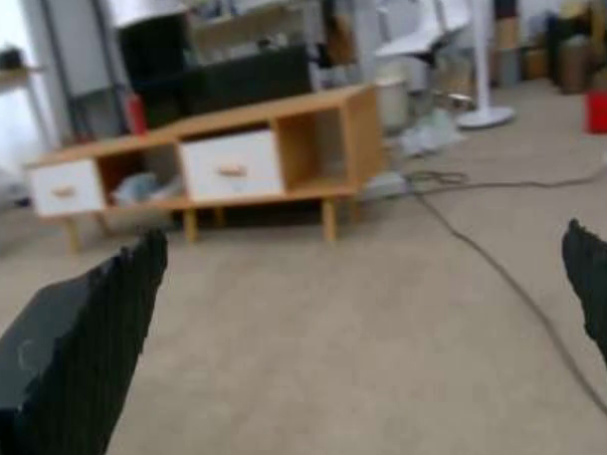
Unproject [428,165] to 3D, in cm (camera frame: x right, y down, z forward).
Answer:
(61.7, -22.9, 238.8)

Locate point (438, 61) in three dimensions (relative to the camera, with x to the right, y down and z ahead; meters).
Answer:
(0.955, -0.874, 3.431)

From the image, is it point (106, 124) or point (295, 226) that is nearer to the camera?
point (295, 226)

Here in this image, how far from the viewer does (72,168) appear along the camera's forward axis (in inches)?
90.86

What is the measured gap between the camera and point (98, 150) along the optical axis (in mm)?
2270

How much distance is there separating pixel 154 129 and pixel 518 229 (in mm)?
1686

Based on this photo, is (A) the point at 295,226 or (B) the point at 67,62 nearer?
(A) the point at 295,226

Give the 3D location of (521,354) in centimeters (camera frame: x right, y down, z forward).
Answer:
(46.1, 20.1, 100.6)

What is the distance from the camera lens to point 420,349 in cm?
110.8

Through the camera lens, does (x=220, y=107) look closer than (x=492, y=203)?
No

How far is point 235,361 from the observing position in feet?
4.145

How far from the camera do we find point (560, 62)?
308.9 centimetres

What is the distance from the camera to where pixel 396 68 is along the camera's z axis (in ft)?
10.215

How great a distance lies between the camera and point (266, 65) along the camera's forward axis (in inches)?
81.58

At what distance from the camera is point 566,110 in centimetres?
271.8

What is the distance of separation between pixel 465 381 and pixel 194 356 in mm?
723

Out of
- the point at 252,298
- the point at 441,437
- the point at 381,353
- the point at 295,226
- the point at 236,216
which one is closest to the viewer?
the point at 441,437

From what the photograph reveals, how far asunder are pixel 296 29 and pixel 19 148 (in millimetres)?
2324

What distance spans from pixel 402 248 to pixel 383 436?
0.782 m

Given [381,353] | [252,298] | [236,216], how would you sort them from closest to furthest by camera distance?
[381,353], [252,298], [236,216]

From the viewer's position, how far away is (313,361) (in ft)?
3.864

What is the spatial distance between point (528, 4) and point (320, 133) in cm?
290.2

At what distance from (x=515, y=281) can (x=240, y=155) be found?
1.073 metres
